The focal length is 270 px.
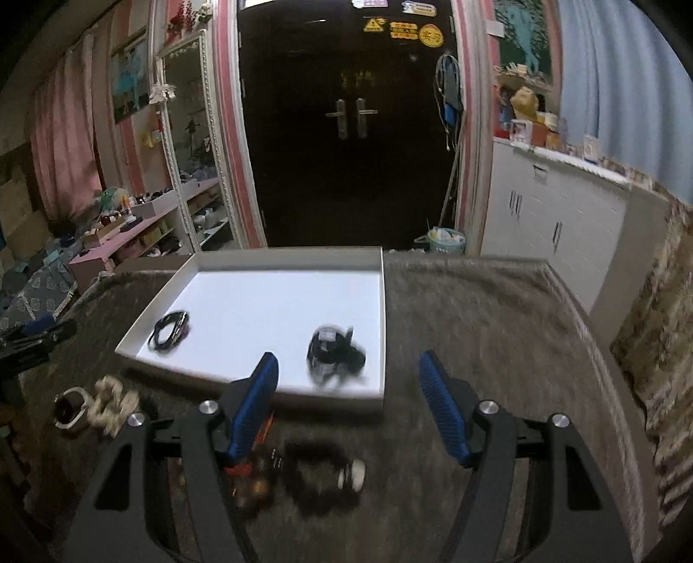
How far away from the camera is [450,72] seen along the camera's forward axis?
1198 millimetres

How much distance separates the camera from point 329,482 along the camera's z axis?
16.6 cm

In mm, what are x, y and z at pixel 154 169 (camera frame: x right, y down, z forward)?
(-1326, -794, 1343)

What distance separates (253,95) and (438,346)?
188.4cm

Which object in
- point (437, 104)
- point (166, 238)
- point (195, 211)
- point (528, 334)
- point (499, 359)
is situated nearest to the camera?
point (499, 359)

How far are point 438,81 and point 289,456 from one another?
190.7 centimetres

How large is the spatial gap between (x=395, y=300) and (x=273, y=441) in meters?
0.23

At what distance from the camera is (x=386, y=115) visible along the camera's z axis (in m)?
1.44

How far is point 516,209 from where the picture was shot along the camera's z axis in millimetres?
1084

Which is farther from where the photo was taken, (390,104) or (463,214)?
(463,214)

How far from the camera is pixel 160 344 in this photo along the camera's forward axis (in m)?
0.28

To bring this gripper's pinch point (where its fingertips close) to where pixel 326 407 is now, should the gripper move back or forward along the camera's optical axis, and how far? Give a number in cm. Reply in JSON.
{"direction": "forward", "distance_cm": 8.6}

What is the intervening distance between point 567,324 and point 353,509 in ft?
1.12

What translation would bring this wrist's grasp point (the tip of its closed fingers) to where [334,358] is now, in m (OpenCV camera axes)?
(-0.014, 0.031, 0.111)

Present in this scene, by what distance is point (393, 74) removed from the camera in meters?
1.27

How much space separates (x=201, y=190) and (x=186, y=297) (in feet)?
5.84

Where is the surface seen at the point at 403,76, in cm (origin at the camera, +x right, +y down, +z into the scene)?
(34.8, -131.5, 127.0)

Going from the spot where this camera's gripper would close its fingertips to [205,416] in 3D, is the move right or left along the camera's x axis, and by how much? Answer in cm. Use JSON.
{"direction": "left", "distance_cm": 4.4}

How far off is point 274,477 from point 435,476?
0.13 metres

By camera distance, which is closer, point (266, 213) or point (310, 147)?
point (310, 147)

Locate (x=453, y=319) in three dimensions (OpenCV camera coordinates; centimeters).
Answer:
(13.0, 4.3, 30.8)

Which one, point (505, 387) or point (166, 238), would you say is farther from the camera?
point (166, 238)

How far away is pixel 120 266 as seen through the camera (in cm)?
51.2

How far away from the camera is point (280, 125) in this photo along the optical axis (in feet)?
4.94

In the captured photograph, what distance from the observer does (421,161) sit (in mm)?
1599

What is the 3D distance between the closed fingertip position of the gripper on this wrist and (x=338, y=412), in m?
0.12

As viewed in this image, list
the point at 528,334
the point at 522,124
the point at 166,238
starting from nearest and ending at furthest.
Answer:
the point at 528,334
the point at 522,124
the point at 166,238
